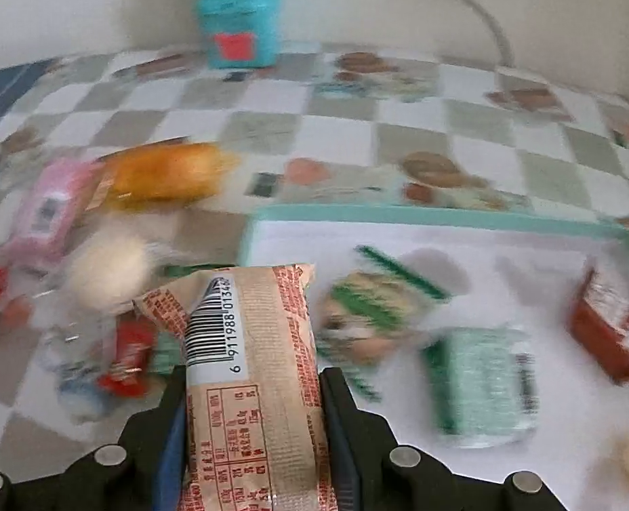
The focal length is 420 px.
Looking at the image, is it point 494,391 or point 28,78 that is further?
point 28,78

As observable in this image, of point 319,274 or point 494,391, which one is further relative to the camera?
point 319,274

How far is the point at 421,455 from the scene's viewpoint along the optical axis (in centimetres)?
7.7

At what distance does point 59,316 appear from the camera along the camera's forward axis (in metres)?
0.245

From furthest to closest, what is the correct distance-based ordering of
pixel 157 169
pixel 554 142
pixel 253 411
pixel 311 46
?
pixel 311 46, pixel 554 142, pixel 157 169, pixel 253 411

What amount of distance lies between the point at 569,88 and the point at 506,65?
0.268 ft

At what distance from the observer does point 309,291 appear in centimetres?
25.4

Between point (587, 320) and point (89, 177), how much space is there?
1.221ft

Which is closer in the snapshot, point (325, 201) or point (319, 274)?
point (319, 274)

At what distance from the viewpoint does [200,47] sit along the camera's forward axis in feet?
1.492

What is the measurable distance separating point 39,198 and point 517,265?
349 mm

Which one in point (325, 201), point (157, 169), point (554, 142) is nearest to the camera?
point (157, 169)

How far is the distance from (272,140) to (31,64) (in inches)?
18.16

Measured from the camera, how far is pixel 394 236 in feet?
0.896

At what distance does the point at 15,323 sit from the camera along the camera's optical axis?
0.787 ft

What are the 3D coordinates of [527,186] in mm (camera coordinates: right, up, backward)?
(180, 57, -314)

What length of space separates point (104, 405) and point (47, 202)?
15.8 centimetres

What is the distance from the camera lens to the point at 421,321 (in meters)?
0.244

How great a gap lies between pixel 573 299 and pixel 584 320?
33 millimetres

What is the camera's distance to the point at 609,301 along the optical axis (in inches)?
8.70

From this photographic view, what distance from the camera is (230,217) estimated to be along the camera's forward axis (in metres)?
0.294

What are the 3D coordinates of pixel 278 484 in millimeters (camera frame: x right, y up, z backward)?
(-7, -53, -86)

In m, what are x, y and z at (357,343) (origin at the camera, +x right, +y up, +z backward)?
(0.023, -0.045, -0.214)
